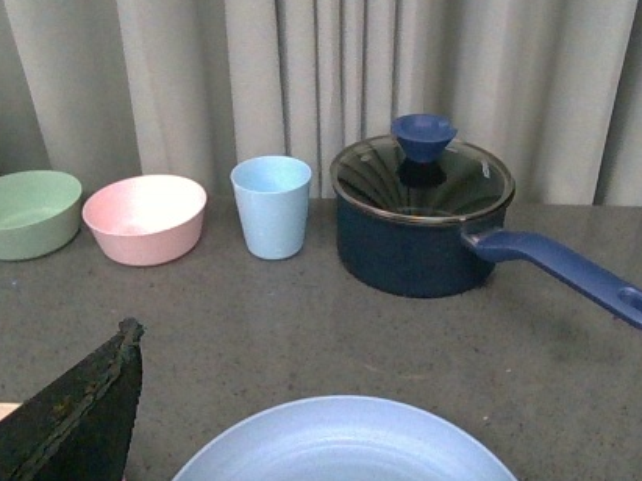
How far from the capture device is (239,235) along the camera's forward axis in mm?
654

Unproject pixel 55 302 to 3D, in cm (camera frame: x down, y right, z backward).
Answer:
(5.4, -23.5, -56.1)

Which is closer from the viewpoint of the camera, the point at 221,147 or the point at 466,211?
the point at 466,211

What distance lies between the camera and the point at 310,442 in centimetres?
41.3

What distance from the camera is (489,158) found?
0.588 metres

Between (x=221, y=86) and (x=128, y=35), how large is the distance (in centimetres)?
11.0

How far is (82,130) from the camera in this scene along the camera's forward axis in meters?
0.701

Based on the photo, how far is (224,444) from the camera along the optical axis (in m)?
0.392

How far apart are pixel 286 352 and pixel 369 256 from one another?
4.60 inches

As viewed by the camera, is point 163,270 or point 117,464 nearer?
point 117,464

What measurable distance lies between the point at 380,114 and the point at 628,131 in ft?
0.892

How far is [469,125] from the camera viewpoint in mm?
679

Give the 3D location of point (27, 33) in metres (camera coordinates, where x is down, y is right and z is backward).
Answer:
(-0.206, -0.292, -0.615)

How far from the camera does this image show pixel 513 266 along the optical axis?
1.981 feet

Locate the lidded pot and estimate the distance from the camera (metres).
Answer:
[422,220], 0.512 metres

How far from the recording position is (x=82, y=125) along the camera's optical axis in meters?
0.698

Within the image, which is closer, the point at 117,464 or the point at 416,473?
the point at 117,464

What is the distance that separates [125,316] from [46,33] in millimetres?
305
